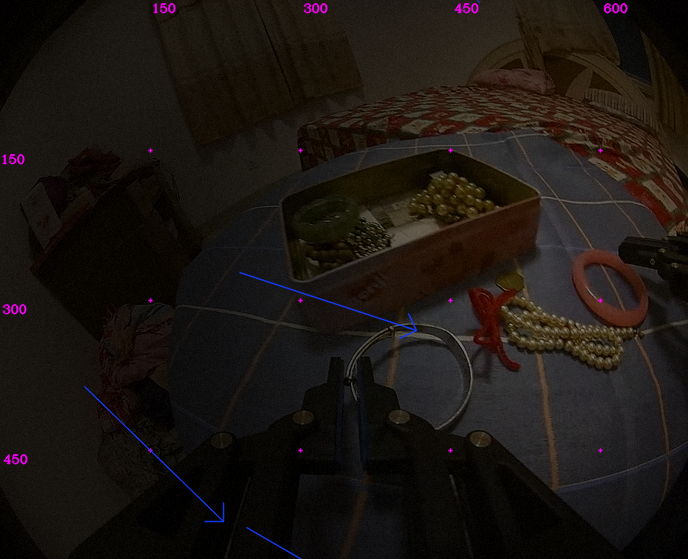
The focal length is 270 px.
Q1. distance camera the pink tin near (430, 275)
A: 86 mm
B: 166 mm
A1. B

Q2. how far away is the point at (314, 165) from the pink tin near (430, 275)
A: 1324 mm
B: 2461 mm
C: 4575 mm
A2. A

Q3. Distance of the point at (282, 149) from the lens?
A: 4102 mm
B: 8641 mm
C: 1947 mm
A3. C

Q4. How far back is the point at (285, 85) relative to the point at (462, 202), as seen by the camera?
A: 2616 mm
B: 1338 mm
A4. B

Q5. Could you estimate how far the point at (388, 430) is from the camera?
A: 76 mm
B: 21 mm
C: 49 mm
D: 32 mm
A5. A

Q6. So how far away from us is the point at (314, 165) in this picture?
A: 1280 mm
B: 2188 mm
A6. A

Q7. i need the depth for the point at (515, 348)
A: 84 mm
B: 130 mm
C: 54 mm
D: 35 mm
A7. B

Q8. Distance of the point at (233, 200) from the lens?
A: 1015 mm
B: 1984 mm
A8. B

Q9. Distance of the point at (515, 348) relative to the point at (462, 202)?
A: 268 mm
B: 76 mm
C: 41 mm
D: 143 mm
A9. D

